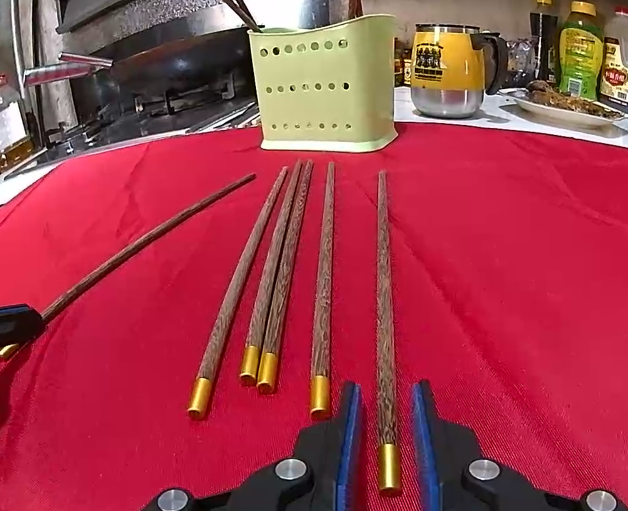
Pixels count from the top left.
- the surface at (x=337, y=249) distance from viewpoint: 22 centimetres
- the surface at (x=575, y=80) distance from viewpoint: 61 centimetres
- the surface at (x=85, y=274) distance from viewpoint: 24 centimetres
